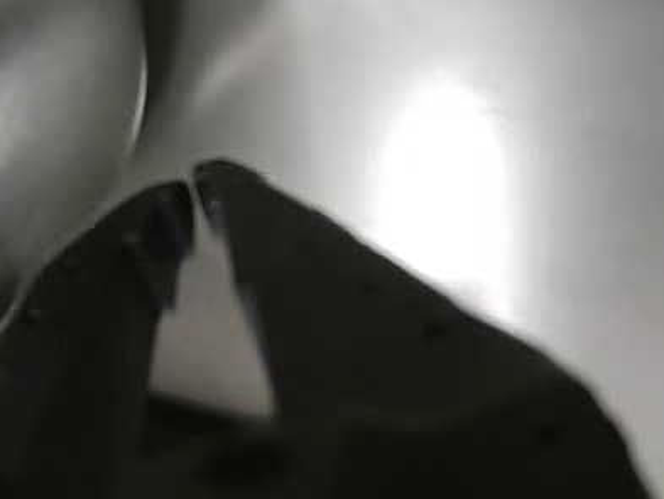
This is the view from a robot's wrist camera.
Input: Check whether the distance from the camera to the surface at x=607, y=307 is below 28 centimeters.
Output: Yes
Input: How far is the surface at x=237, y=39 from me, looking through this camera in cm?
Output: Its depth is about 18.1 centimeters.
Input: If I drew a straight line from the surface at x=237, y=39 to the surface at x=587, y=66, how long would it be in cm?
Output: approx 8.8 centimeters
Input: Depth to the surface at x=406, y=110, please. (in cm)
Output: About 17.9 centimeters.
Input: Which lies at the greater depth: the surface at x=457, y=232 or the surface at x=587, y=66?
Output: The farther one is the surface at x=457, y=232.
